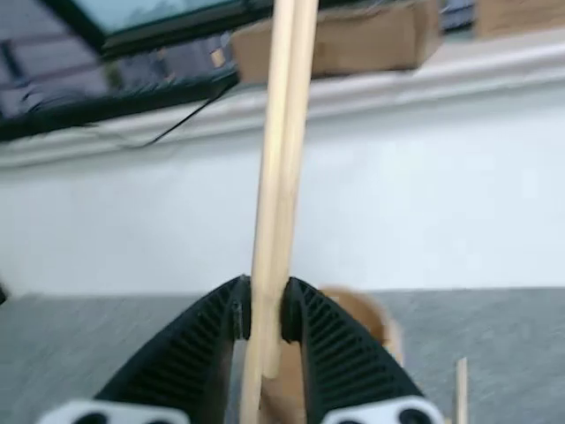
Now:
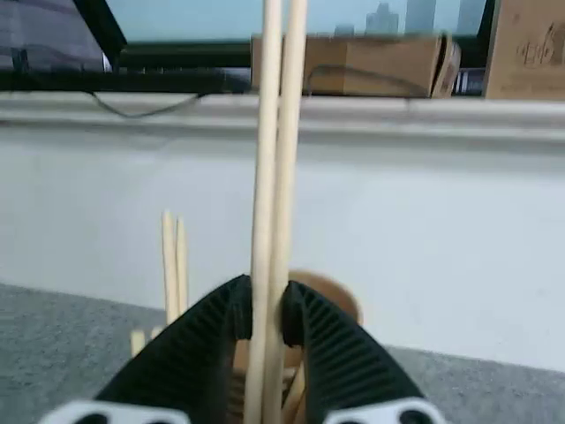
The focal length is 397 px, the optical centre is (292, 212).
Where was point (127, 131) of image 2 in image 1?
[140, 148]
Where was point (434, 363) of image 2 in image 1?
[466, 299]
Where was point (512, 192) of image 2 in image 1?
[516, 133]
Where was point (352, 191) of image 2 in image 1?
[361, 162]
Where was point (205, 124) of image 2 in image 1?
[209, 132]
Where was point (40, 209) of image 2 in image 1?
[84, 232]
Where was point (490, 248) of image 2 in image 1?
[503, 189]
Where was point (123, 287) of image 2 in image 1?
[175, 282]
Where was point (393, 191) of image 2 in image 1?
[399, 154]
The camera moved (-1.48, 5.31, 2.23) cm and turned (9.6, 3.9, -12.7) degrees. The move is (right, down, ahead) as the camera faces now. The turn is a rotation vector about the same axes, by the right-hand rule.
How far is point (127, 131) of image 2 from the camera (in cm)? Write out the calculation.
Match in image 1: (140, 148)
Lens distortion: small
Without the rotation = (140, 148) rotated by (-9.6, -3.9, 12.7) degrees = (123, 179)
Shift in y = 179 - 131 = 48 px
Pixels from centre = 179 - 212 = -33 px
Depth = (focal length × move down - pixels from centre × move ahead) / shift = (397 × 5.31 - (-33) × 2.23) / 48 = (2108.07 - (-73.59)) / 48 = 2181.66 / 48 = 45.5 cm
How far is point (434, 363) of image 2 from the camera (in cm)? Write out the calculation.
Match in image 1: (466, 299)
Lens distortion: small
Without the rotation = (466, 299) rotated by (-9.6, -3.9, 12.7) degrees = (413, 404)
Shift in y = 404 - 363 = 41 px
Pixels from centre = 404 - 212 = 192 px
Depth = (focal length × move down - pixels from centre × move ahead) / shift = (397 × 5.31 - 192 × 2.23) / 41 = (2108.07 - 428.16) / 41 = 1679.91 / 41 = 41.0 cm
